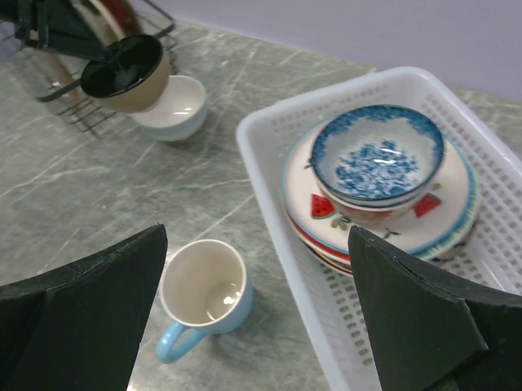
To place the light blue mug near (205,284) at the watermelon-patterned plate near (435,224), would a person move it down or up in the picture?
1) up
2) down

1) up

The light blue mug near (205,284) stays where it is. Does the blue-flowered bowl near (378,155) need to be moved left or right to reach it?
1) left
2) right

1) left

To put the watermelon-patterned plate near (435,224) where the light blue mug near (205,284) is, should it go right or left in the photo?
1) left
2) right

1) left

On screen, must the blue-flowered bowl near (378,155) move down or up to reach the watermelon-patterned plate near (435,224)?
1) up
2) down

2) down

